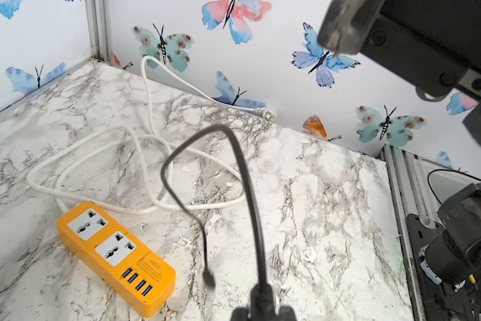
<question>How long does the orange power strip measure from end to end?</question>
<answer>approx. 0.162m</answer>
<question>i need the depth for the orange power strip</question>
<answer>approx. 0.362m</answer>
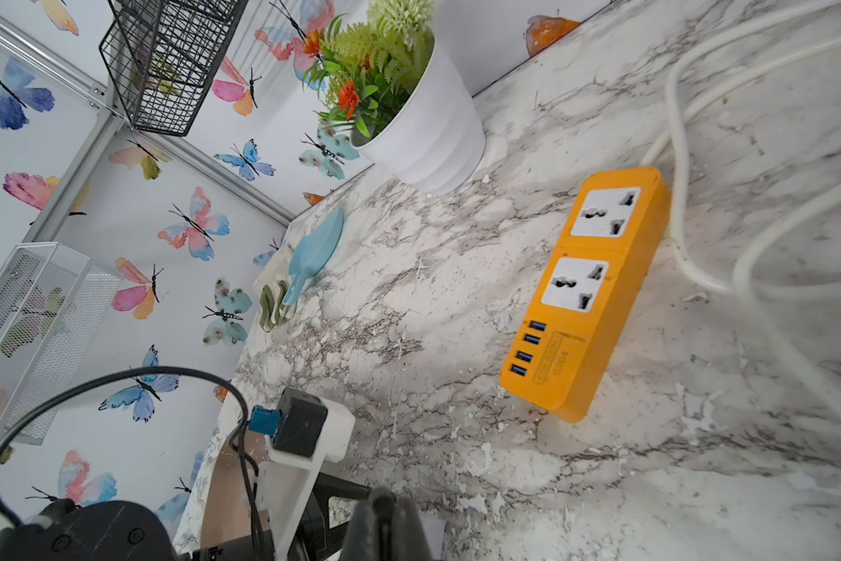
<question>i need the depth for the orange power strip</question>
<answer>approx. 0.223m</answer>
